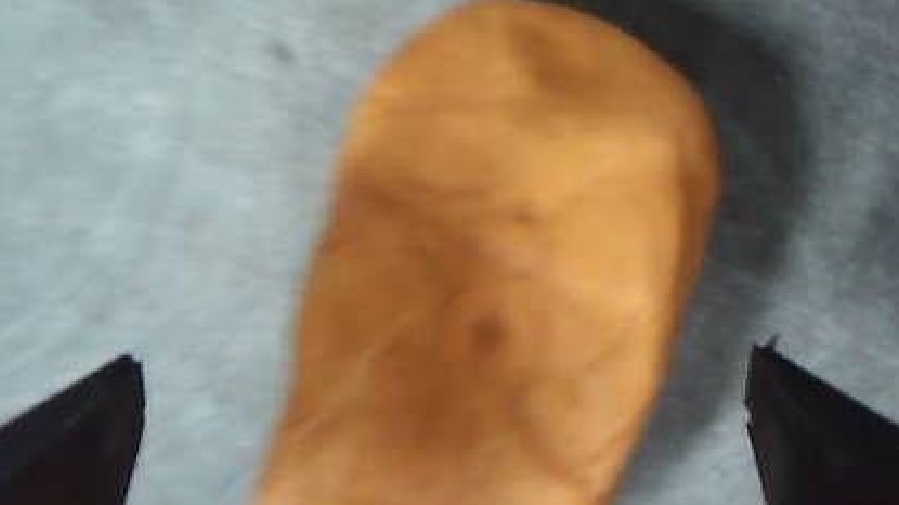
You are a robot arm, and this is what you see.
the potato at (505, 263) sideways correction (centimeters; positive means right) = 0.6
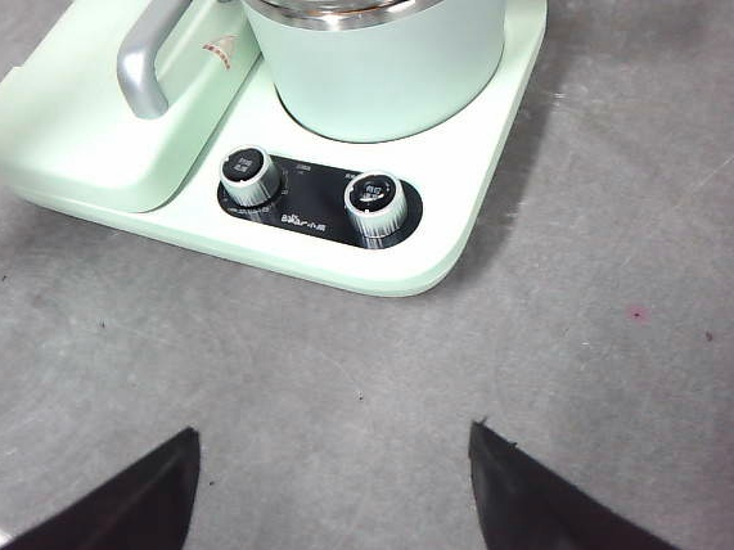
the silver handle at (140, 89) sideways correction (centimeters; positive means right) = -11.7
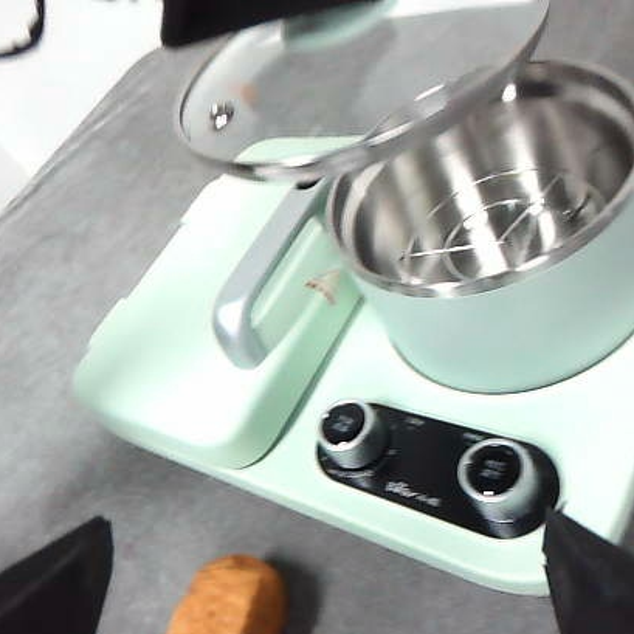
the silver handle at (244, 348) sideways correction (centimeters; count right as positive) = -4.7
